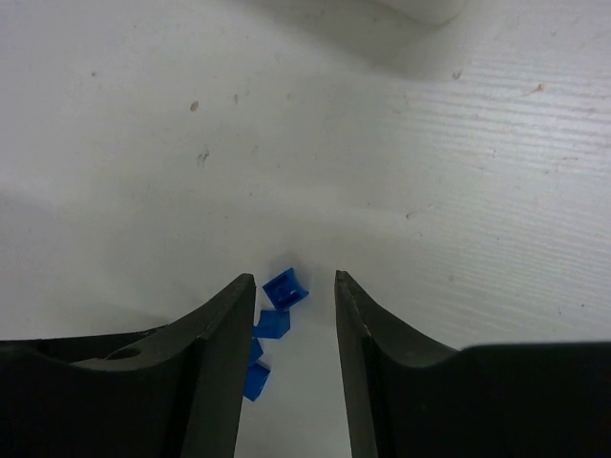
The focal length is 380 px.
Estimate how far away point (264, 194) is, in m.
0.19
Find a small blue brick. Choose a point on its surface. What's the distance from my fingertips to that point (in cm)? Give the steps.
Where the fingertips would meet: pixel (294, 280), depth ≈ 14.9 cm
Small blue brick: pixel (283, 290), depth ≈ 18.6 cm
Ahead = object depth - fingertip depth = 18.6 - 14.9 = 3.7 cm
Right of the fingertips ≈ -0.7 cm
Down from the fingertips ≈ 1.0 cm
Total distance = sqrt(ahead^2 + right^2 + down^2) = sqrt(3.7^2 + (-0.7)^2 + 1.0^2) = 3.9 cm
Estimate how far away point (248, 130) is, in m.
0.19
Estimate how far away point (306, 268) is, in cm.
18.8
